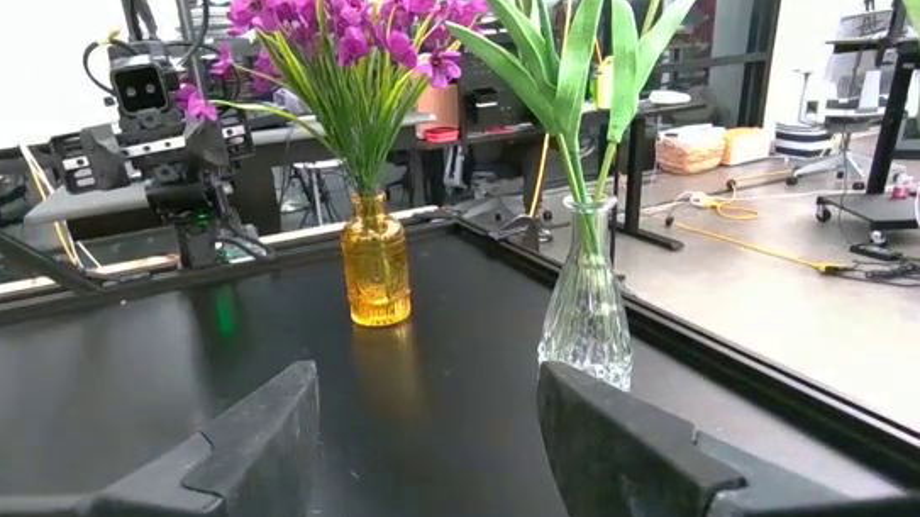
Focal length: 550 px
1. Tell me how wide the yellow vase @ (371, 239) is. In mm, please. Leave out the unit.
64
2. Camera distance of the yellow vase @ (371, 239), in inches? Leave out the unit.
21.7
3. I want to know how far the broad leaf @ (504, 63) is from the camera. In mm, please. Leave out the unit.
338
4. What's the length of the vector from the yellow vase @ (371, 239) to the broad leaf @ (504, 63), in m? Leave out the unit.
0.246
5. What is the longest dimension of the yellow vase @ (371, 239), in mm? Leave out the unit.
130
